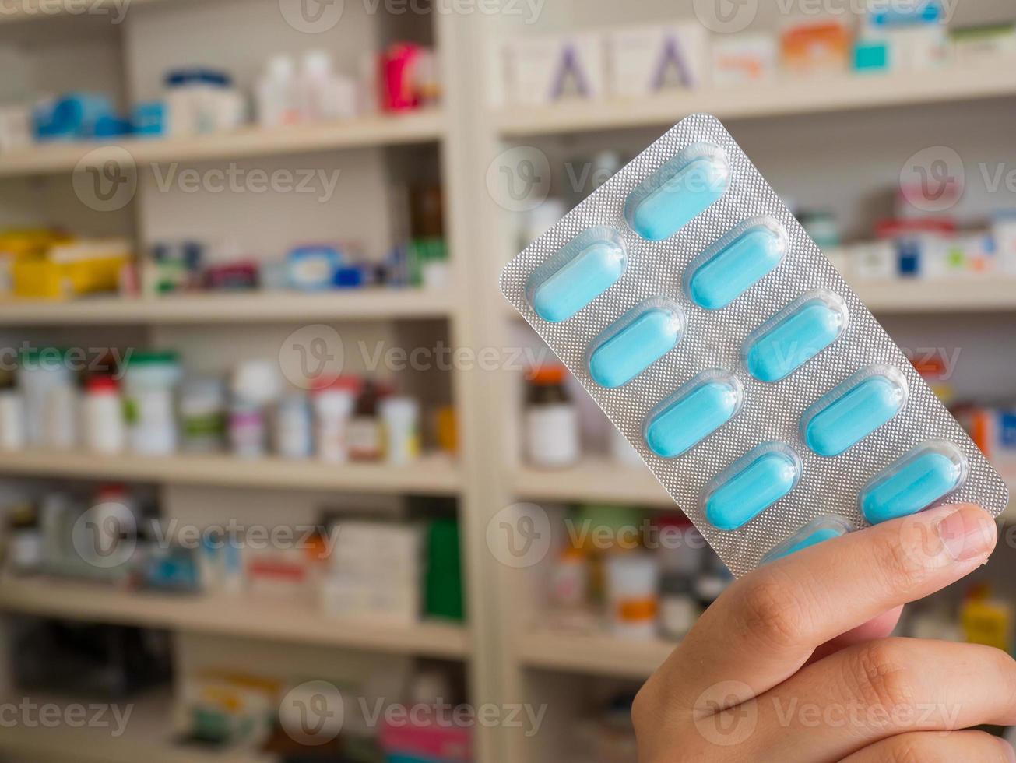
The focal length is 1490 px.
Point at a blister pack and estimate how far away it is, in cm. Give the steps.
Location: (740, 355)
Edge pixels: (582, 204), (996, 513)
Size in the image = √((996 - 582)² + (513 - 204)²) = 517 px
True size ≈ 10.0 cm
Distance from the camera = focal length · true size / size in the image = 1490 · 10.0 / 517 = 28.8 cm
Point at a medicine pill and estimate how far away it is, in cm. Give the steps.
Location: (678, 192)
Edge pixels: (632, 229), (725, 155)
Size in the image = √((725 - 632)² + (229 - 155)²) = 119 px
True size ≈ 2.3 cm
Distance from the camera = focal length · true size / size in the image = 1490 · 2.3 / 119 = 28.8 cm
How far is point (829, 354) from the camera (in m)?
0.29
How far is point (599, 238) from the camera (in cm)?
28.9
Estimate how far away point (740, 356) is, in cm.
29.0
